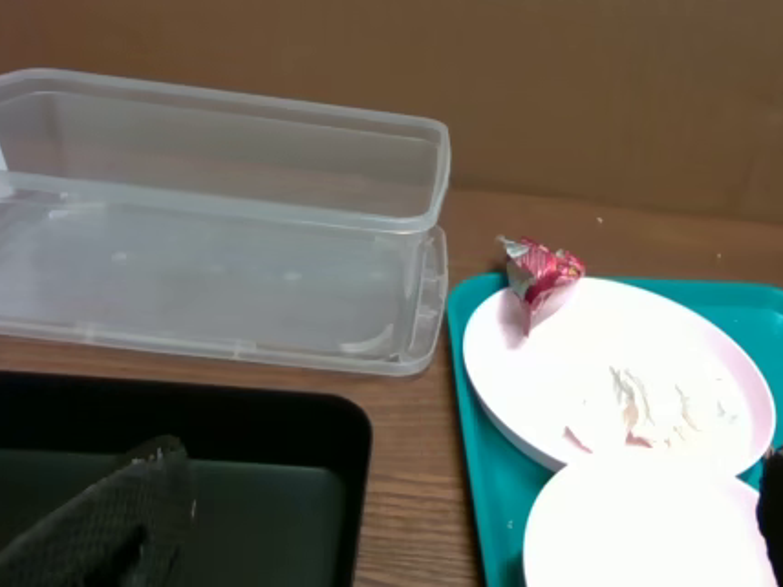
If the red wrapper at pixel <544, 269> were slid sideways to the farther side edge of the photo, which edge would it reach, right or left?

left

If this picture were projected onto a translucent screen, which side would the red wrapper at pixel <544, 269> be on for someone watching from behind it: left or right?

left

Laying a cloth over one half of the frame, left or right, which half leaves the part of the black tray at pixel <8, 439> uncovered?

right

